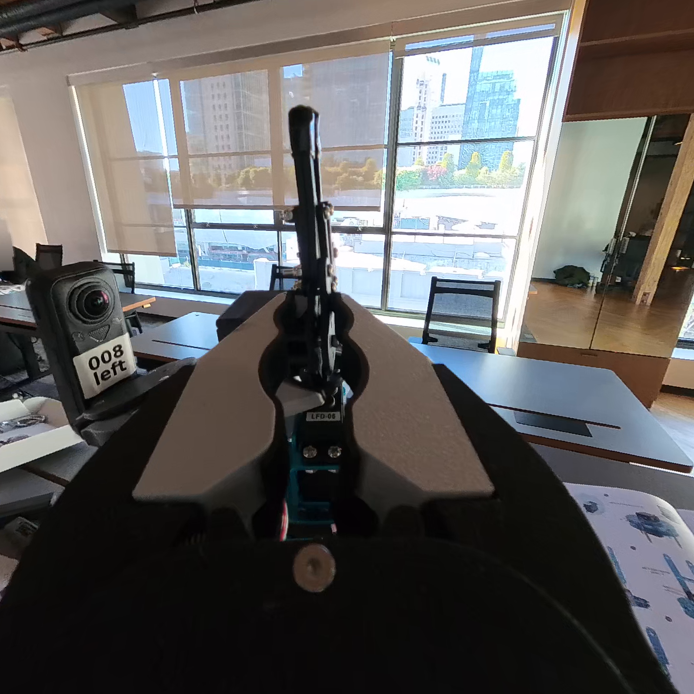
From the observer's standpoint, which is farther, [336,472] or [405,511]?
[336,472]

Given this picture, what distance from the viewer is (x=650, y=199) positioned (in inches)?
93.15

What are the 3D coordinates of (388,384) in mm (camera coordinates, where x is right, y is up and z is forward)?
(10, -9, 90)

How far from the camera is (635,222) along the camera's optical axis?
242.8cm

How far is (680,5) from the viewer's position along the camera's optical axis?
7.133ft

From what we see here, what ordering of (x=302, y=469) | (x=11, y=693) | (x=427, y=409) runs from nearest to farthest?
(x=11, y=693) < (x=427, y=409) < (x=302, y=469)

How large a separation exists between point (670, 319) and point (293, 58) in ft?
12.196

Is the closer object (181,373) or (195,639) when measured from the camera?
(195,639)

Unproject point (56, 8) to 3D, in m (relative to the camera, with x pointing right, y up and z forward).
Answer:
(-2.423, 2.822, 2.544)

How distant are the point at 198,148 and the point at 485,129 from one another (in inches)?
116.05

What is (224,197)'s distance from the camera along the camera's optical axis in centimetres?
377.8

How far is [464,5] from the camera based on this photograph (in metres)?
2.438

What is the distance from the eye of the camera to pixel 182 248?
13.857 feet

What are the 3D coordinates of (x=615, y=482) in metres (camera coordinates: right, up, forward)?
(0.427, -0.214, 0.616)

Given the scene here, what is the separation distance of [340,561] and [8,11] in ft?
15.826

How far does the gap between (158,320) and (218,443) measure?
4.960m

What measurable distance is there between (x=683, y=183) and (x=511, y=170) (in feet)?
3.696

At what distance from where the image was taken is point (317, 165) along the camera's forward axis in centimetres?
12.0

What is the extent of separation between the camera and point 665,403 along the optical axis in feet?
9.772

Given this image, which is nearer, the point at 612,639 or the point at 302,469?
the point at 612,639

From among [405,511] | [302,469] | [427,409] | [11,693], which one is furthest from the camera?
[302,469]

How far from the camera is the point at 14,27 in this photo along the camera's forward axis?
2748 mm

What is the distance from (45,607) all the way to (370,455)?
5.5 centimetres
